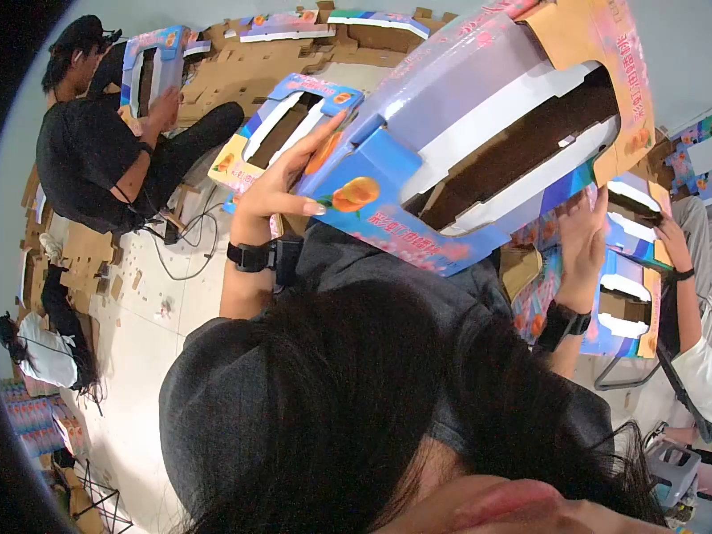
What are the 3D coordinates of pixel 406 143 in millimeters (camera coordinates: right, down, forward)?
(41, -107, 214)

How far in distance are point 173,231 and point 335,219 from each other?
100.0 centimetres

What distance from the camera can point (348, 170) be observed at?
0.781 feet

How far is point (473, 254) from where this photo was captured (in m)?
0.349

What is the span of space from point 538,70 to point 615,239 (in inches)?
21.56

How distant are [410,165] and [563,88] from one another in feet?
0.550

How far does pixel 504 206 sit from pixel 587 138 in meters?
0.134

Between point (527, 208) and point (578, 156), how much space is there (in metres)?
0.095

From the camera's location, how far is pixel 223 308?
34.0 centimetres

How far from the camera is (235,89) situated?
103.0cm

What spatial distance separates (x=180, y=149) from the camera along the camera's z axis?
0.948 meters

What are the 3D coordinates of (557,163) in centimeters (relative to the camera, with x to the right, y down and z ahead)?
(21.7, -11.6, 22.2)

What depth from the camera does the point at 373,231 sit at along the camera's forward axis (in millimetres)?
313

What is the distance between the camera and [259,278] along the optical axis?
340 mm

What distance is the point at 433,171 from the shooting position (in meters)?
0.245

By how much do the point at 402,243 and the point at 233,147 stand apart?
1.731 feet

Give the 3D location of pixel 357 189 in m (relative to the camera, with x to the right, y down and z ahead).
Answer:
(0.000, -0.075, 0.257)

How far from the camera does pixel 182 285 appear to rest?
3.068 ft
